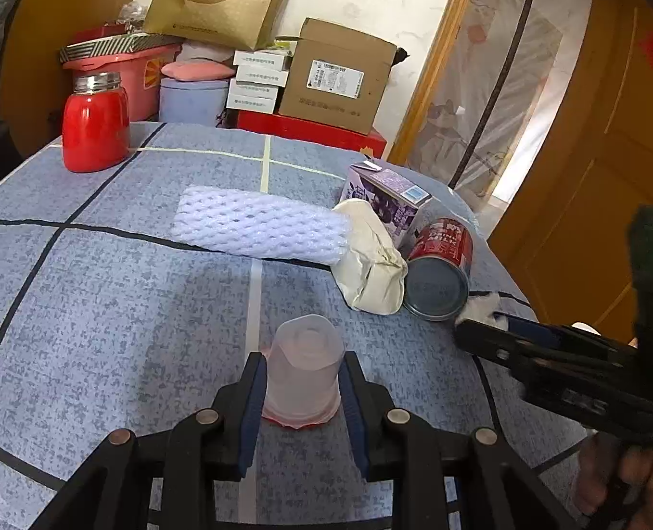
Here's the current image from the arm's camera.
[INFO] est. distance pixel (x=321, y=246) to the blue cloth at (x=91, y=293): 144 mm
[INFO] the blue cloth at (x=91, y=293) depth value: 131 mm
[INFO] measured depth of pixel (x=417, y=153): 1210 mm
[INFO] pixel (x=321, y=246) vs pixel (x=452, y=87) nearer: pixel (x=321, y=246)
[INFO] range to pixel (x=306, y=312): 175 mm
